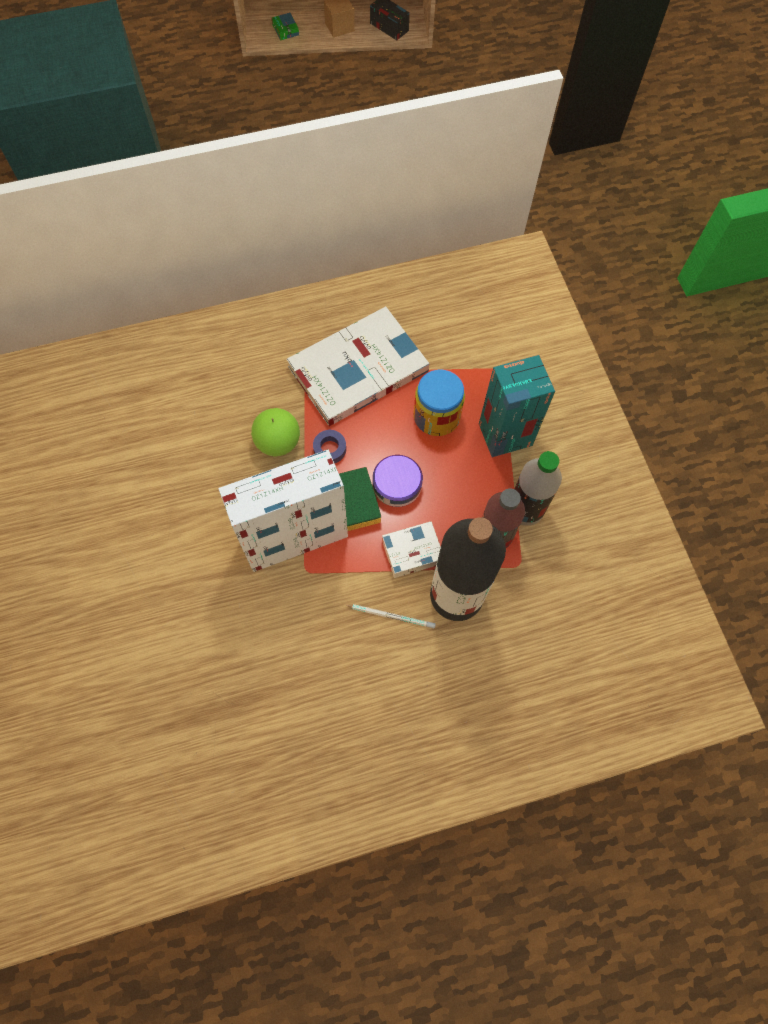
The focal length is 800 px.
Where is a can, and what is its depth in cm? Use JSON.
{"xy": [397, 480], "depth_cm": 134.7}
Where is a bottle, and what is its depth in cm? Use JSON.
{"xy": [505, 513], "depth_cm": 122.0}
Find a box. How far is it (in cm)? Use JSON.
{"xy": [515, 405], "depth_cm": 123.8}
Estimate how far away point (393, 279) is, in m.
1.54
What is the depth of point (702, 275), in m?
2.37
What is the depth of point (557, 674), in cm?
126.8
